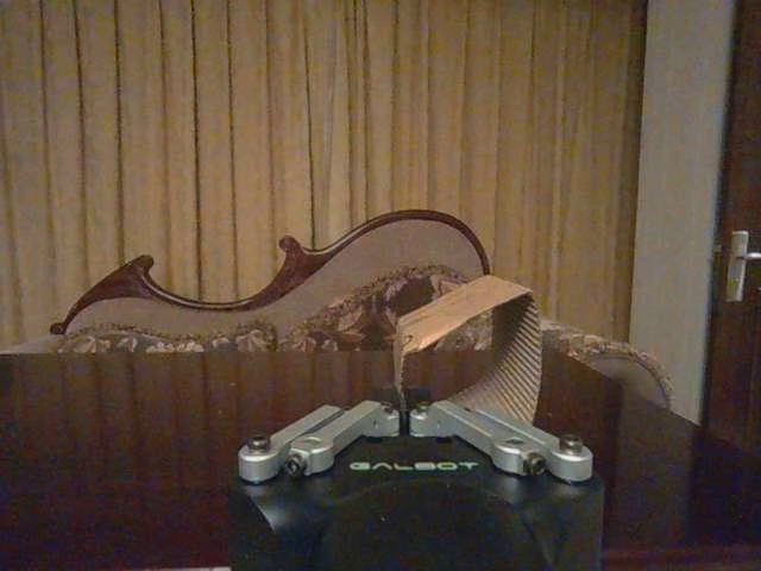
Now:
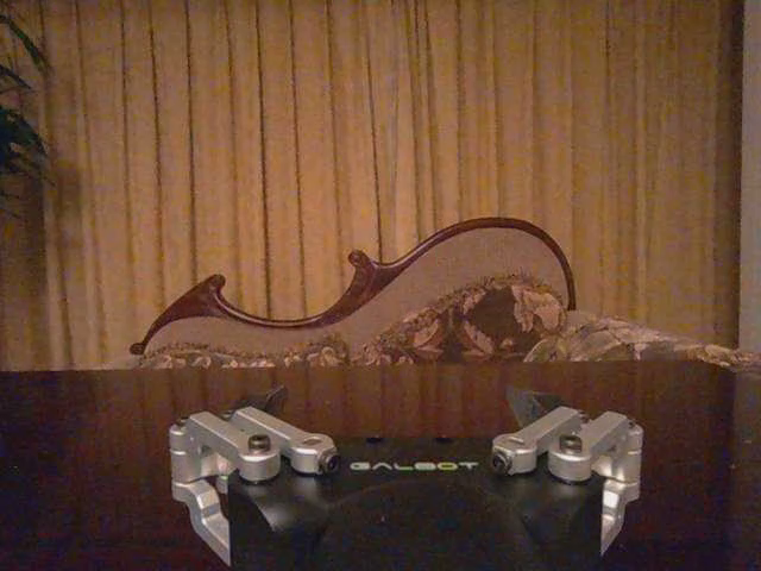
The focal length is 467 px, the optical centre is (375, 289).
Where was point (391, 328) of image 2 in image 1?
[318, 313]
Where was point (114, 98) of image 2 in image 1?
[32, 62]
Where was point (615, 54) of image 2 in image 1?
[539, 61]
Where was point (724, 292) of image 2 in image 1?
[623, 285]
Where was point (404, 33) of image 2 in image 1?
[343, 23]
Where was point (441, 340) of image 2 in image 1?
[364, 325]
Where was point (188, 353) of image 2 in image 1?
[113, 334]
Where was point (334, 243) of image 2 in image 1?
[267, 227]
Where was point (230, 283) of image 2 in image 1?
[158, 264]
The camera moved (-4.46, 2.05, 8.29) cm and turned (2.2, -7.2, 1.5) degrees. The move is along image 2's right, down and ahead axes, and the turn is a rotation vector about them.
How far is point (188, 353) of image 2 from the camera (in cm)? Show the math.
Match in image 1: (113, 334)
Lens distortion: small
Corrected for the turn = (113, 334) rotated by (-2.2, 7.2, -1.5) degrees = (186, 355)
Parallax in x = 186 − 188 = -2 px, too small to triangulate
Estimated depth ≈ 156.6 cm
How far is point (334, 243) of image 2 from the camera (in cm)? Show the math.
Match in image 1: (267, 227)
Lens distortion: small
Corrected for the turn = (267, 227) rotated by (-2.2, 7.2, -1.5) degrees = (326, 248)
Parallax in x = 326 − 334 = -8 px, too small to triangulate
Estimated depth ≈ 232.3 cm
